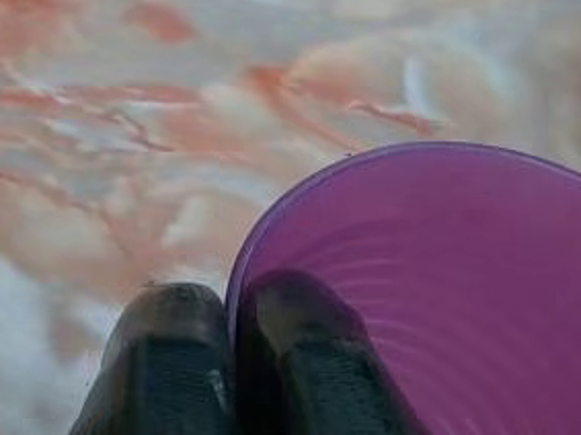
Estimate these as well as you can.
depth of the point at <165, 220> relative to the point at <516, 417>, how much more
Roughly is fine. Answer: roughly 0.10 m
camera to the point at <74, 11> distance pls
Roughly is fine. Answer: roughly 0.29 m
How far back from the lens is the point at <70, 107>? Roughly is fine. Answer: roughly 0.26 m
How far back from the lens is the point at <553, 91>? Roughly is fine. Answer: roughly 0.32 m
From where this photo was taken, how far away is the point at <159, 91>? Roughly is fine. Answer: roughly 0.28 m
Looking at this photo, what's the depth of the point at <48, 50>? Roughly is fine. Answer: roughly 0.28 m
